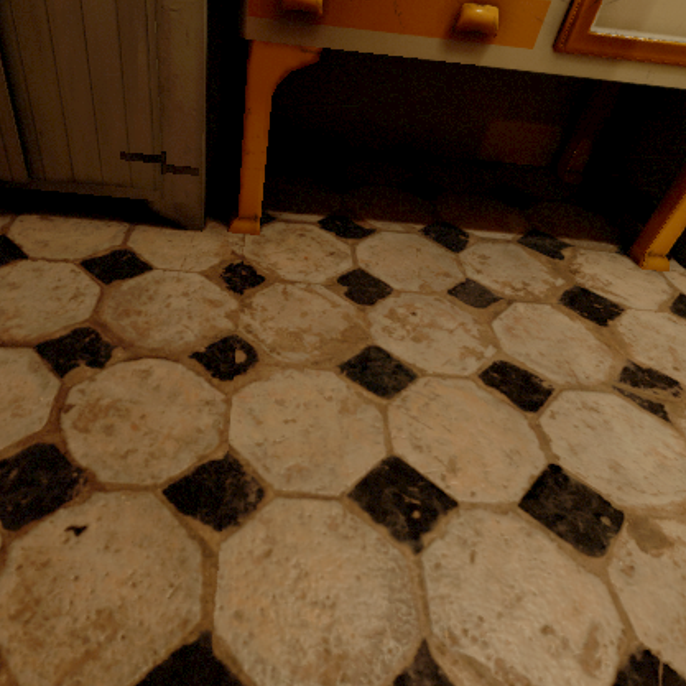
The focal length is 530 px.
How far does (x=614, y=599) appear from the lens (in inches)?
30.8

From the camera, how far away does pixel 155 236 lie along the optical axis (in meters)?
1.24

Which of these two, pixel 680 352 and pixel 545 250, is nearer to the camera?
pixel 680 352

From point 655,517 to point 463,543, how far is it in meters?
0.34

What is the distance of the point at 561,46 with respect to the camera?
1.12 meters

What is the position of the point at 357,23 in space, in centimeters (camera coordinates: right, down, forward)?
(2, -63, 106)

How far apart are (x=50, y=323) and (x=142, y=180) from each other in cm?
42

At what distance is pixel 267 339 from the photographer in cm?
104

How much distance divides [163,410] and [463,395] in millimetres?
552

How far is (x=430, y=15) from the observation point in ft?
3.50

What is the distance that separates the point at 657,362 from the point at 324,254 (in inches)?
30.0

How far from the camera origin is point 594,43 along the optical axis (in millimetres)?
1128

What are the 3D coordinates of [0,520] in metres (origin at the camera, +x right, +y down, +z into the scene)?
(-0.47, 0.24, 0.66)

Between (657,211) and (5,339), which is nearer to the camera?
(5,339)

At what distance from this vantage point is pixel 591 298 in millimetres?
1376

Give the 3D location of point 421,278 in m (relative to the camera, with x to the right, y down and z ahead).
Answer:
(0.18, -0.15, 1.31)

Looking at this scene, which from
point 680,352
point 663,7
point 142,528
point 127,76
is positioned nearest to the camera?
point 142,528

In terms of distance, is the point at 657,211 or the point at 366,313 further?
the point at 657,211

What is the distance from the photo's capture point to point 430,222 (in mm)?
1534

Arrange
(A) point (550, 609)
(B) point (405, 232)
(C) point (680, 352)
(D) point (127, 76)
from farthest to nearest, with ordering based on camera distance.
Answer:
(B) point (405, 232) → (C) point (680, 352) → (D) point (127, 76) → (A) point (550, 609)

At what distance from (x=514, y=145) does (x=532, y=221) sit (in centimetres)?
44

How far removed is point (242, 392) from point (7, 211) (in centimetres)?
82

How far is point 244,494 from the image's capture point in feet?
2.54
